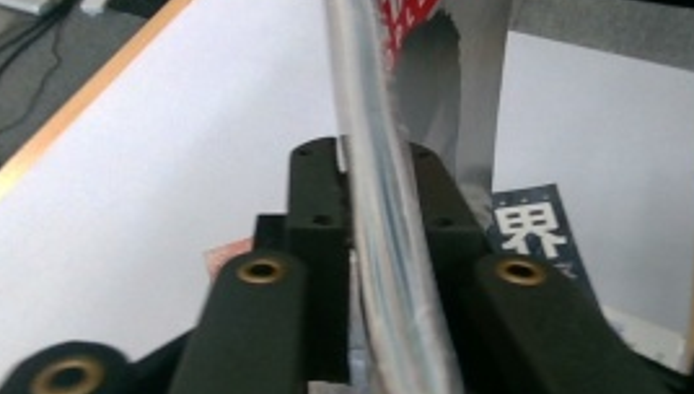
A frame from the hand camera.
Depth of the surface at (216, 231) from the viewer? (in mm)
about 419 millimeters
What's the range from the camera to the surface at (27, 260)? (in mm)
about 411 millimeters
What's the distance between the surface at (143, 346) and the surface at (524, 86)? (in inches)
about 14.7 inches
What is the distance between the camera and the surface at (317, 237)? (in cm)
about 8.3 centimeters
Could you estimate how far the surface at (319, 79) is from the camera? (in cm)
about 51.4 centimeters
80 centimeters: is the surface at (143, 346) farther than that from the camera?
no
